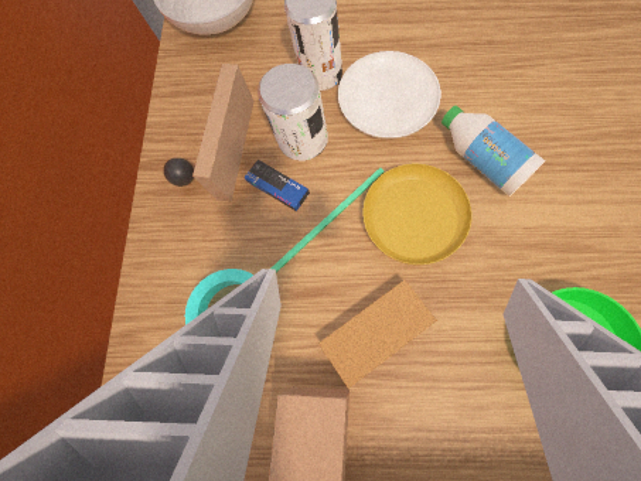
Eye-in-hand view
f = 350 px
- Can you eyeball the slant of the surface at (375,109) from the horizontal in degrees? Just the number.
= 0
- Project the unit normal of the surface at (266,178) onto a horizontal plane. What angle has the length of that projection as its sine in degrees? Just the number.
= 1
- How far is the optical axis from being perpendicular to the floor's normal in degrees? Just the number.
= 71
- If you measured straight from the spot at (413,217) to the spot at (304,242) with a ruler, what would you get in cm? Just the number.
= 15
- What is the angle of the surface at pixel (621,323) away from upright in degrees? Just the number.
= 13
